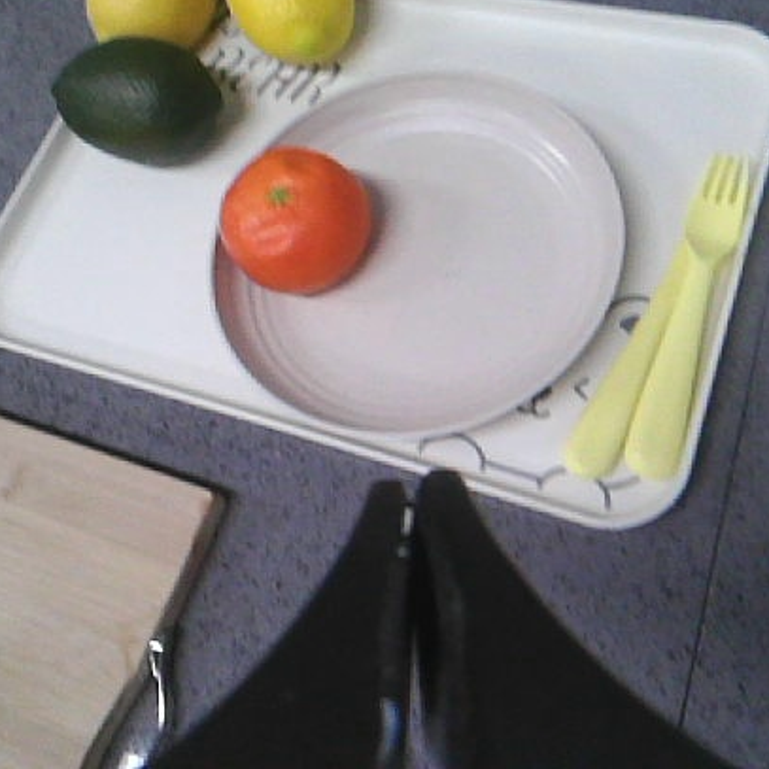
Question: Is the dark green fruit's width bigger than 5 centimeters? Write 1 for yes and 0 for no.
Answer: 1

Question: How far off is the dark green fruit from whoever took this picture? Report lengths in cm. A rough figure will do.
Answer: Around 46 centimeters

